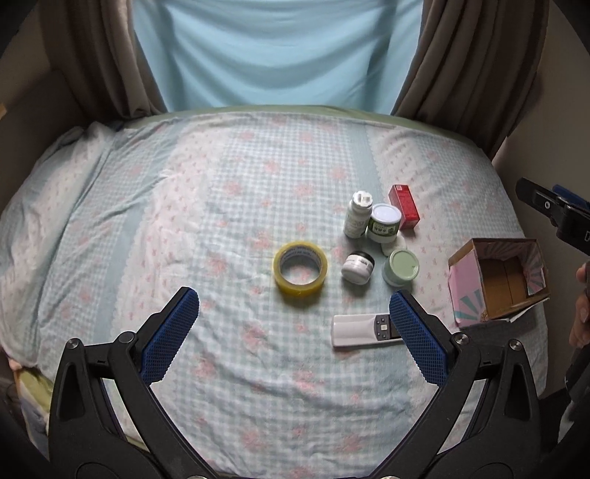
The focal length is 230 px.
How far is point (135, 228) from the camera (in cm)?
45.9
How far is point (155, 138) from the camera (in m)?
0.635
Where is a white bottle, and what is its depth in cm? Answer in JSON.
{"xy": [359, 206], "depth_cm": 39.5}
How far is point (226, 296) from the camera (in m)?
0.395
